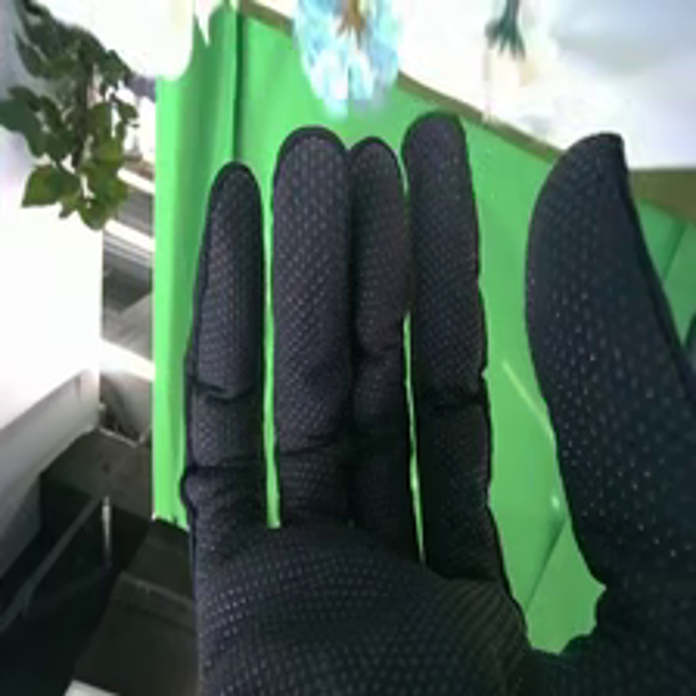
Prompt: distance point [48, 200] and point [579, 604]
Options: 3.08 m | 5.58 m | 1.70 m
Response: 3.08 m

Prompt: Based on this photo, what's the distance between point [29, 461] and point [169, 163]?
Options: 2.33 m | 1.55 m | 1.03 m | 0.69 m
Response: 2.33 m

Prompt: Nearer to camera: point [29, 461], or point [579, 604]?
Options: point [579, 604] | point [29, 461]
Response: point [579, 604]

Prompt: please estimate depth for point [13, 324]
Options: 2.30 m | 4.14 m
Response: 2.30 m

